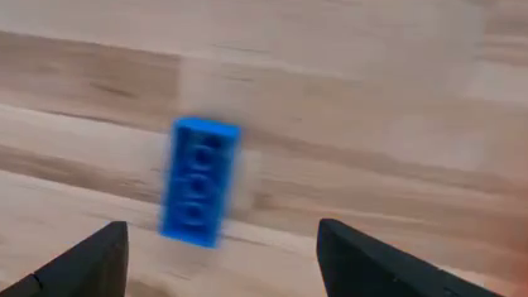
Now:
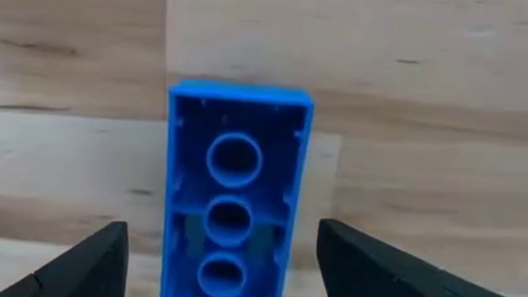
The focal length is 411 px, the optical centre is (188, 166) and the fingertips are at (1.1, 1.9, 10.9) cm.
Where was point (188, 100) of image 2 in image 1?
[184, 128]
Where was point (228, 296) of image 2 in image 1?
[195, 224]
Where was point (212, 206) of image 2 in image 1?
[188, 178]
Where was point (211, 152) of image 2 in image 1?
[189, 153]
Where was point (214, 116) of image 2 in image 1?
[194, 136]
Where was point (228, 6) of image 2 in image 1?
[211, 83]
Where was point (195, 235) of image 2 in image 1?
[179, 192]
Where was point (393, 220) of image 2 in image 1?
[284, 198]
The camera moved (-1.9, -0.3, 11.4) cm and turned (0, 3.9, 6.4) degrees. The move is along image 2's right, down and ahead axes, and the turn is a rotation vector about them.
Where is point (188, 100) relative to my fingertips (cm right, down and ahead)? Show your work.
Match in image 1: (184, 128)
Lens distortion: small
Without the rotation = (184, 128) rotated by (0, -3.9, -6.4) degrees = (152, 130)
Parallax in x = 152 - 188 = -36 px
Pixels from centre = 152 - 188 = -36 px
Depth = (focal length * move right - pixels from centre * move ahead) / parallax = (411 * (-1.9) - (-36) * 11.4) / (-36) = (-780.9 - (-410.4)) / (-36) = -370.5 / (-36) = 10.3 cm
Right of the camera = (x - centre x) * depth / focal length = (188 - 188) * 10.3 / 411 = 0.0 cm
Down from the camera = (y - centre y) * depth / focal length = (100 - 166) * 10.3 / 411 = -1.7 cm
Offset = (right, down, depth) - fingertips = (0.0, -1.7, 10.3) - (1.1, 1.9, 10.9) = (-1.1, -3.6, -0.6) cm
Would closing now pinch that exact spot? no
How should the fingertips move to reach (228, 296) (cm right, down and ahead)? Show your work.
Match in image 1: (195, 224)
Lens distortion: small
Without the rotation = (195, 224) rotated by (0, -3.9, -6.4) degrees = (173, 224)
Parallax in y = 224 - 296 = -72 px
Pixels from centre = 224 - 166 = 58 px
Depth = (focal length * move down - pixels from centre * move ahead) / parallax = (411 * (-0.3) - 58 * 11.4) / (-72) = (-123.3 - 661.2) / (-72) = -784.5 / (-72) = 10.9 cm
Right of the camera = (x - centre x) * depth / focal length = (228 - 188) * 10.9 / 411 = 1.1 cm
Down from the camera = (y - centre y) * depth / focal length = (296 - 166) * 10.9 / 411 = 3.4 cm
Offset = (right, down, depth) - fingertips = (1.1, 3.4, 10.9) - (1.1, 1.9, 10.9) = (0.0, 1.5, 0.0) cm
Would closing now pinch that exact spot? maybe
